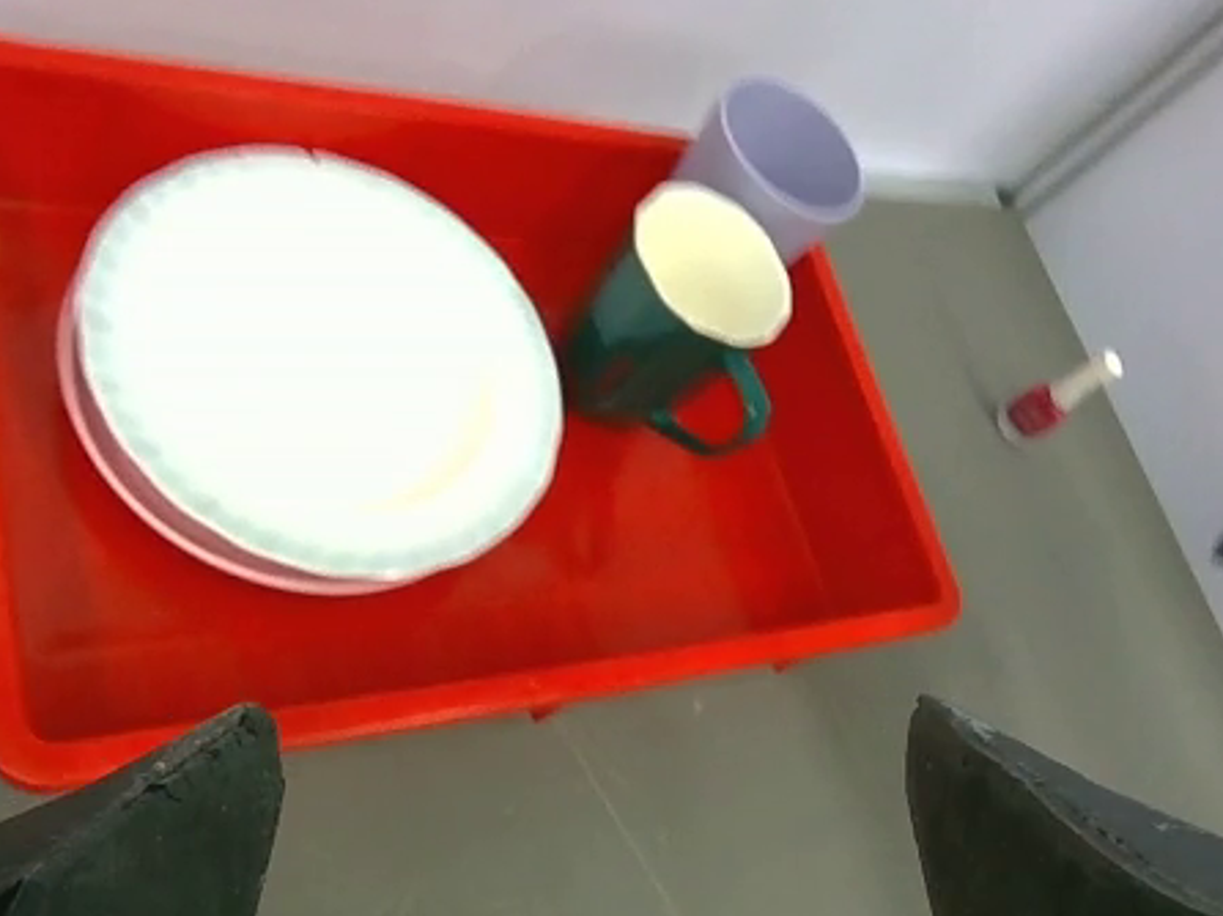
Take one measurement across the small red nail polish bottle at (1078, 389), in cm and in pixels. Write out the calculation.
Physical size ~ 9.0 cm
Edge pixels: (1003, 430), (1121, 366)
Size in the image = sqrt((1121 - 1003)**2 + (430 - 366)**2) = 134 px
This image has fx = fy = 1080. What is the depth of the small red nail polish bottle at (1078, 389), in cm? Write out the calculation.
Distance = focal length * physical size / size in the image = 1080 * 9.0 / 134 = 72.5 cm
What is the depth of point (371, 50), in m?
0.547
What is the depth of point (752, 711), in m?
0.554
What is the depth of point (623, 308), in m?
0.491
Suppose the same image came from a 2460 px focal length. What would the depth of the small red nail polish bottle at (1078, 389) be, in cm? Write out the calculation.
Distance = focal length * physical size / size in the image = 2460 * 9.0 / 134 = 165.2 cm
